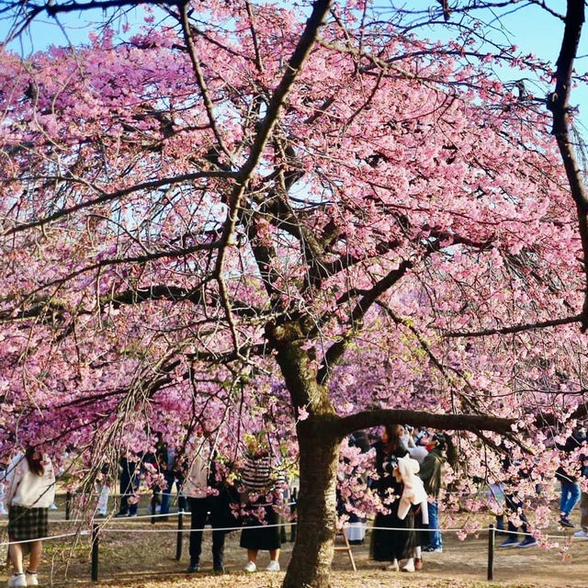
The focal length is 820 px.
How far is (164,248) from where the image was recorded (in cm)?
676

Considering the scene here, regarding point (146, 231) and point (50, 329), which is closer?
point (146, 231)

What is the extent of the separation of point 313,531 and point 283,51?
4.46 meters

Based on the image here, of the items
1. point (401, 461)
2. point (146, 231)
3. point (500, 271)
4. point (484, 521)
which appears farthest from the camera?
point (484, 521)

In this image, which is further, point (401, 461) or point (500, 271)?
point (401, 461)

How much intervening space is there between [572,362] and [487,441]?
5.23 ft

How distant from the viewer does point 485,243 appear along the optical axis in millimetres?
7566

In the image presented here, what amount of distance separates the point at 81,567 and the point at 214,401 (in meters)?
3.02

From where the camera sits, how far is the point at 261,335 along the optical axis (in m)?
7.76

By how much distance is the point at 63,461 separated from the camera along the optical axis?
10.8m

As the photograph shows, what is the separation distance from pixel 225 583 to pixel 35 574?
215cm

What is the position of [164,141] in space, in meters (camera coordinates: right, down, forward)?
(-1.10, -1.30, 6.98)

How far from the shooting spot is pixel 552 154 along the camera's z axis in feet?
29.1

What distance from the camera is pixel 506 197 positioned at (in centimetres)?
816

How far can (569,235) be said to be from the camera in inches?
303

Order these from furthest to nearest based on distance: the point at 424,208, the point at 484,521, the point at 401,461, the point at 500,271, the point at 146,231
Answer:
1. the point at 484,521
2. the point at 401,461
3. the point at 500,271
4. the point at 424,208
5. the point at 146,231

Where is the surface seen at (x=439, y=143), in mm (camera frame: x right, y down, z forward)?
(1386, -1430, 7809)

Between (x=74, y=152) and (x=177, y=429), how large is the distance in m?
4.03

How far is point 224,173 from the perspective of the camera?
4.21m

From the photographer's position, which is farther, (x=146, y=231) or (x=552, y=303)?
(x=552, y=303)

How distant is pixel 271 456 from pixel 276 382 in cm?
477

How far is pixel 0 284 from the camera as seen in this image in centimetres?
848

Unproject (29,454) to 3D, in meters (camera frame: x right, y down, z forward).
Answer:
(-2.82, 1.71, 8.76)
